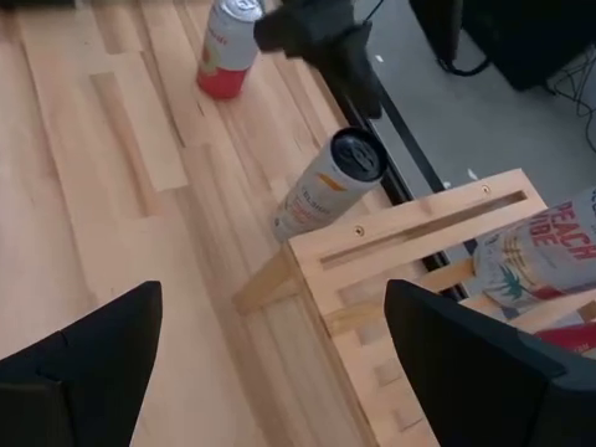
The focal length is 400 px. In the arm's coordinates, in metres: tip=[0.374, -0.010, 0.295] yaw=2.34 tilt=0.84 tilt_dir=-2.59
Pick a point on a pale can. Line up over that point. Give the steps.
Pale can: pixel (568, 252)
Going straight down, the gripper lands at: (176, 385)
Offset right in the image ≈ 0.206 m
Offset up in the image ≈ 0.058 m
Image right, in the arm's axes = (cos(yaw), sin(yaw)) = (cos(2.34), sin(2.34)) = (-0.696, 0.718)
Image up, in the arm's axes = (-sin(yaw), cos(yaw)) = (-0.718, -0.696)
Move = offset right × image right + offset up × image up = 0.206 × (-0.696, 0.718) + 0.058 × (-0.718, -0.696) = (-0.185, 0.108) m
New position = tip + move = (0.374, -0.010) + (-0.185, 0.108) = (0.189, 0.098) m
Length of the move = √((-0.185)² + 0.108²) = 0.214 m
Already lined up (within 0.02 m)? 0.214 ≥ 0.02, so no
